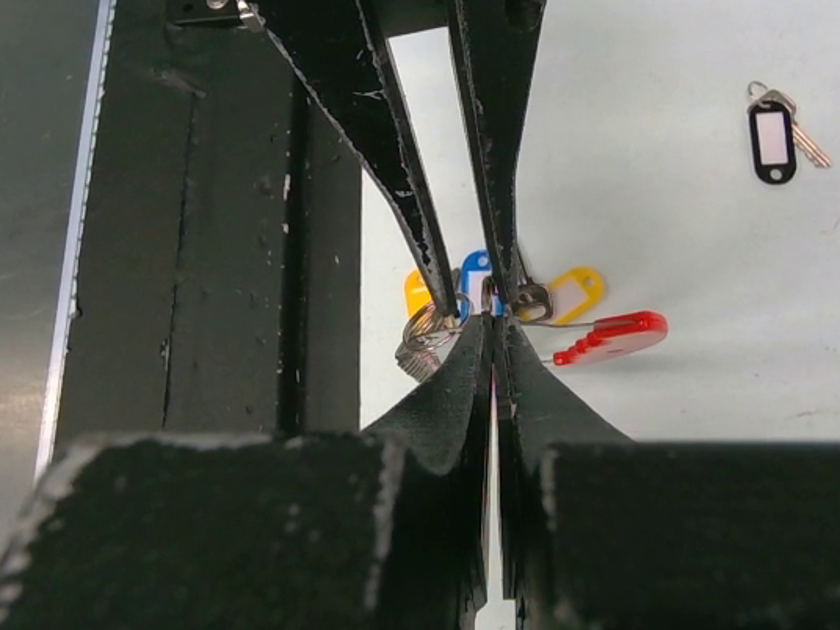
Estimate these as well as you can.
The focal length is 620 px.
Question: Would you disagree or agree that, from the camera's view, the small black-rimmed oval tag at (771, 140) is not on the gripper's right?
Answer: Disagree

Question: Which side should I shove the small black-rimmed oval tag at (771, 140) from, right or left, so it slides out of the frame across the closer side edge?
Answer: Left

